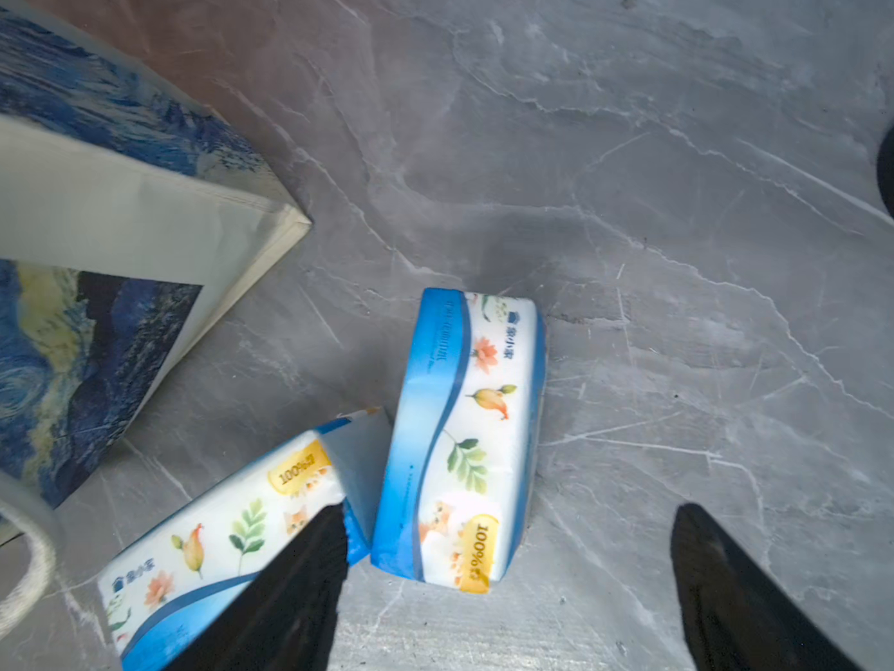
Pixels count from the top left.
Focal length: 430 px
Along where the gripper points, the separation between its tips and the tissue pack at (453,509) is three inches.
The tissue pack at (453,509) is positioned to the gripper's left.
